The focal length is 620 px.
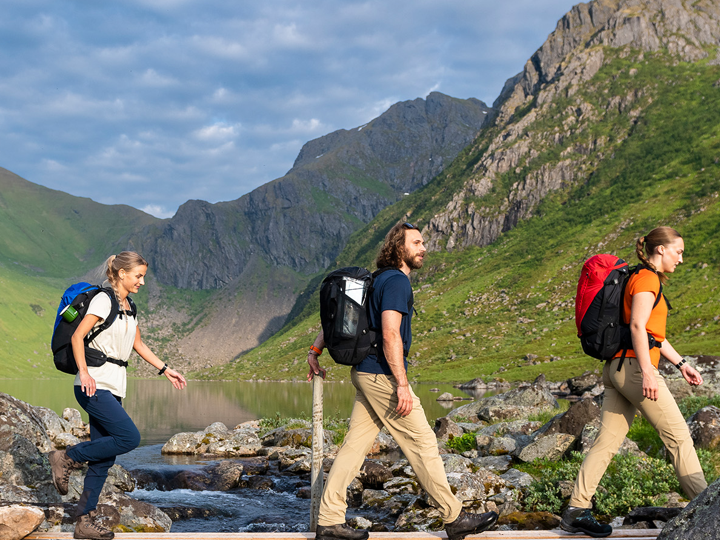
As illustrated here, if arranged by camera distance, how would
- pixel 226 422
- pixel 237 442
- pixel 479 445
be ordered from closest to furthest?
pixel 479 445, pixel 237 442, pixel 226 422

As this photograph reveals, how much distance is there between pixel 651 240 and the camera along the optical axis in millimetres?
8769

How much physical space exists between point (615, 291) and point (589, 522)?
10.5ft

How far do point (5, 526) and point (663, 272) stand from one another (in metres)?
9.71

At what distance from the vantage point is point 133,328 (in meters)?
8.66

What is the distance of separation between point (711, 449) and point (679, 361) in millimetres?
7685

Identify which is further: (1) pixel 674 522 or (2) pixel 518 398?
(2) pixel 518 398

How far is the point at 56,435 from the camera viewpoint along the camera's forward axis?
81.4 ft

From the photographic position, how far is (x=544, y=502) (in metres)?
13.7

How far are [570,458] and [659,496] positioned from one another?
496cm

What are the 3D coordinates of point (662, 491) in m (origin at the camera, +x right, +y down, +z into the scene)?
(5.75, 4.31, 12.48)

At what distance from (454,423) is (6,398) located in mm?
23571

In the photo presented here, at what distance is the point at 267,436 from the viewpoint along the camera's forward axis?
3553 centimetres

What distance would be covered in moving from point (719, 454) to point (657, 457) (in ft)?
4.42

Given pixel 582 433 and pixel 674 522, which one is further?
pixel 582 433

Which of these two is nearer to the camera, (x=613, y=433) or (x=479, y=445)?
(x=613, y=433)

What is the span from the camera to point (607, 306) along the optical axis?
27.9 feet

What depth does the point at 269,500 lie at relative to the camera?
19.4 meters

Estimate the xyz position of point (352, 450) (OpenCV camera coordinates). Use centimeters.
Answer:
(-13, 244, 826)

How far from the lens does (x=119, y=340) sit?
8.30 metres

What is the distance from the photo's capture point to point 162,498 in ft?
60.8

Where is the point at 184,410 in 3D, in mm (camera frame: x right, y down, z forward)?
(-21533, 17239, 72797)

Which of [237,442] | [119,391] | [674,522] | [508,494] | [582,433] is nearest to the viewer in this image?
[674,522]
